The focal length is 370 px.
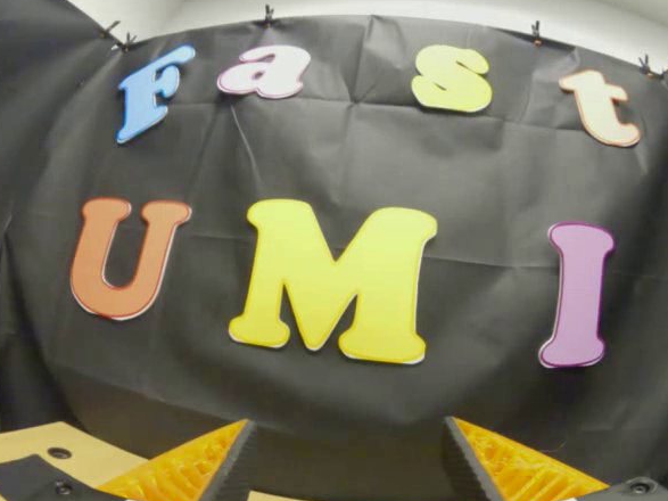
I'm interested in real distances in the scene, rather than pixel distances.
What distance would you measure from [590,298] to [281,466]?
0.742 metres

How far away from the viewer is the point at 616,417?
1.761 ft

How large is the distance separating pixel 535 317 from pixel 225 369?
0.617 meters

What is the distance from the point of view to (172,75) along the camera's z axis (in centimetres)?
86.5

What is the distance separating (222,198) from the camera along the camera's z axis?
0.767 metres

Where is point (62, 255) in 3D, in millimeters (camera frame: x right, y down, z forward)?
(-648, 0, 694)

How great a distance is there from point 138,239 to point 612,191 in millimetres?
1090

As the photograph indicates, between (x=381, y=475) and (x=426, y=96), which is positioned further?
(x=426, y=96)

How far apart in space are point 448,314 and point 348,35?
0.863 metres

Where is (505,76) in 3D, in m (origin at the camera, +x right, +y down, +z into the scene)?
(0.445, -0.534, 0.792)

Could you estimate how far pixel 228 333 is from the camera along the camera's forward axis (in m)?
0.686

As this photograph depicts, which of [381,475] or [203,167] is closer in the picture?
[381,475]

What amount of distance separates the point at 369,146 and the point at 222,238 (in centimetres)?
38.4

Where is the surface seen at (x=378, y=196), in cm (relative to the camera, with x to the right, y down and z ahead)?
(8.8, -12.4, 72.1)

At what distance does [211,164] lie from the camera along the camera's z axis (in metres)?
0.785

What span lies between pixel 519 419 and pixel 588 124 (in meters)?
0.816

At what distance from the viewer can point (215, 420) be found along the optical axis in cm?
65.6

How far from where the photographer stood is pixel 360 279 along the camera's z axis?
2.214 ft

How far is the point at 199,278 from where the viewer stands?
72.3cm

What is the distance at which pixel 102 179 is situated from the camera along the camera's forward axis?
2.490ft

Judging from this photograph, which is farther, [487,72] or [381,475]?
[487,72]
